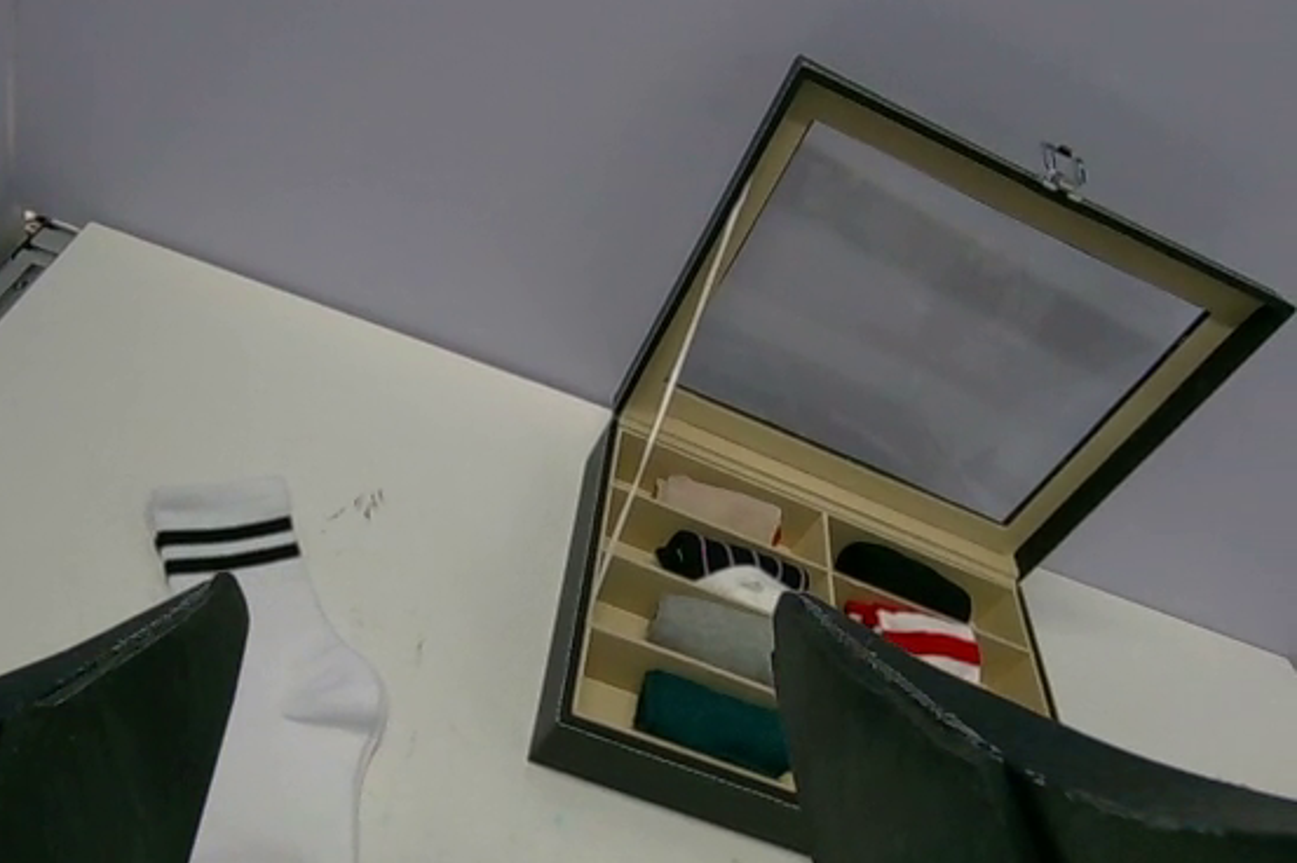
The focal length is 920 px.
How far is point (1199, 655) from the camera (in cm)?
79.5
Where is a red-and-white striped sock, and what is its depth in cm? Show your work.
Pixel: (946, 643)
Edges: (865, 603), (978, 659)
Size in pixels = √((978 − 865)² + (659 − 603)²) = 126 px
True size ≈ 8.4 cm
Depth = focal length × true size / size in pixels = 920 × 8.4 / 126 = 61.3 cm
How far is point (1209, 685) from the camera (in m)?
0.770
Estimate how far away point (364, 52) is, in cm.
55.4
